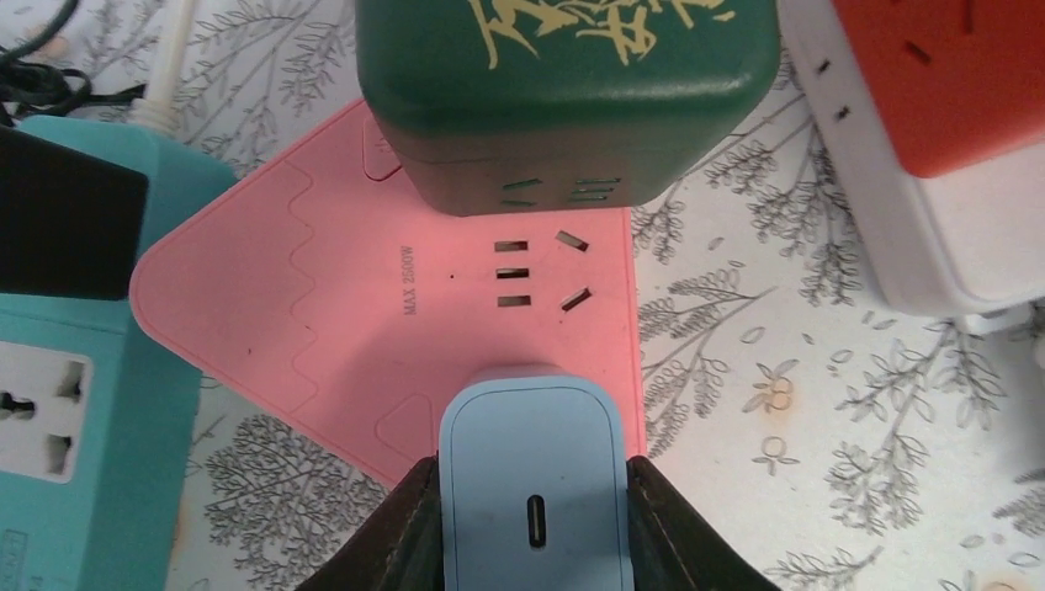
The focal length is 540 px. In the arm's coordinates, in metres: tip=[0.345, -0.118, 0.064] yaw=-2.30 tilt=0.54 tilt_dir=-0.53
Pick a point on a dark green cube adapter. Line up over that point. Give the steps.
Dark green cube adapter: pixel (550, 104)
Spot straight below the gripper: (535, 486)
Error right in the picture: about 0.007 m
Error up in the picture: about 0.055 m
Picture right, in the arm's axes = (cos(yaw), sin(yaw)) = (cos(-2.30), sin(-2.30)) = (-0.666, -0.746)
Picture up, in the arm's axes = (-sin(yaw), cos(yaw)) = (0.746, -0.666)
Move = error right * picture right + error up * picture up = 0.007 * (-0.666, -0.746) + 0.055 * (0.746, -0.666) = (0.036, -0.042) m
New position = tip + move = (0.345, -0.118) + (0.036, -0.042) = (0.381, -0.160) m
Length of the move = sqrt(0.036^2 + (-0.042)^2) = 0.055 m
Lined up before moving (within 0.02 m)? 0.055 >= 0.02, so no
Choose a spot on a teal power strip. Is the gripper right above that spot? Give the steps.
Teal power strip: pixel (89, 507)
Spot straight below the gripper: (535, 486)
Error right in the picture: about -0.121 m
Error up in the picture: about -0.015 m
Picture right, in the arm's axes = (cos(yaw), sin(yaw)) = (cos(-2.30), sin(-2.30)) = (-0.666, -0.746)
Picture up, in the arm's axes = (-sin(yaw), cos(yaw)) = (0.746, -0.666)
Move = error right * picture right + error up * picture up = -0.121 * (-0.666, -0.746) + (-0.015) * (0.746, -0.666) = (0.069, 0.100) m
New position = tip + move = (0.345, -0.118) + (0.069, 0.100) = (0.414, -0.018) m
Length of the move = sqrt(0.069^2 + 0.100^2) = 0.121 m
Lined up (within 0.02 m)? 0.121 >= 0.02, so no
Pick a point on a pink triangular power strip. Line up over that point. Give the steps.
Pink triangular power strip: pixel (335, 296)
Spot straight below the gripper: (535, 486)
Error right in the picture: about -0.046 m
Error up in the picture: about 0.037 m
Picture right, in the arm's axes = (cos(yaw), sin(yaw)) = (cos(-2.30), sin(-2.30)) = (-0.666, -0.746)
Picture up, in the arm's axes = (-sin(yaw), cos(yaw)) = (0.746, -0.666)
Move = error right * picture right + error up * picture up = -0.046 * (-0.666, -0.746) + 0.037 * (0.746, -0.666) = (0.058, 0.010) m
New position = tip + move = (0.345, -0.118) + (0.058, 0.010) = (0.403, -0.108) m
Length of the move = sqrt(0.058^2 + 0.010^2) = 0.059 m
Lined up before moving (within 0.02 m)? 0.059 >= 0.02, so no
